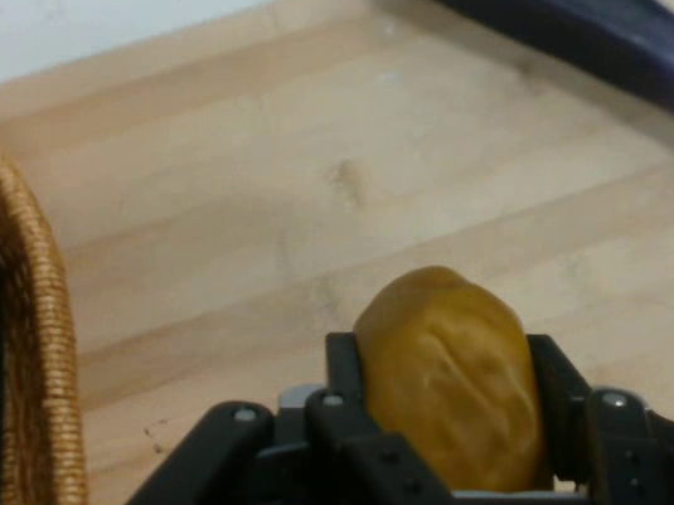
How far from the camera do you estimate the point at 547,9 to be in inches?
13.65

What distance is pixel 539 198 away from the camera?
0.345 meters

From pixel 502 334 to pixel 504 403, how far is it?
0.017 m

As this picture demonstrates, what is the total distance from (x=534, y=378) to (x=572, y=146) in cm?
21.3

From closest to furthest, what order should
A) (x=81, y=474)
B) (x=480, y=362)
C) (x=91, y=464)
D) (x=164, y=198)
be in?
(x=480, y=362) < (x=81, y=474) < (x=91, y=464) < (x=164, y=198)

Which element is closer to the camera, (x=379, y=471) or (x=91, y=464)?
(x=379, y=471)

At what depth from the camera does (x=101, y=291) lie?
33.4 cm

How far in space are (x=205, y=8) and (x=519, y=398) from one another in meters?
0.287

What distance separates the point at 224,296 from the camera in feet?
1.092

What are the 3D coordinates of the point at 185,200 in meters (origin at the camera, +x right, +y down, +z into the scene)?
(-0.069, -0.024, 0.346)

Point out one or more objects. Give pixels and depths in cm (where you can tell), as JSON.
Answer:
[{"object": "wooden cutting board", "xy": [287, 185], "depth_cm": 34.8}, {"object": "wicker basket", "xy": [34, 314]}, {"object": "orange-yellow pepper", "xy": [451, 368], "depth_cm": 15.7}, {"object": "purple eggplant", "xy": [563, 3], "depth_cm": 34.4}]

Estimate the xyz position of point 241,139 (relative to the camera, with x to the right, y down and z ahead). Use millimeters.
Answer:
(-45, -53, 355)

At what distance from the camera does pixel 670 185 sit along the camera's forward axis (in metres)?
0.346

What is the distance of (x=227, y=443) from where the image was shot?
0.122 m

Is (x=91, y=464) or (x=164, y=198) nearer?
(x=91, y=464)

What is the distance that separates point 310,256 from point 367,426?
0.214m

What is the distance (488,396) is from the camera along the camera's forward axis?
0.508 ft

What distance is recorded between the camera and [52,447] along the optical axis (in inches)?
9.61
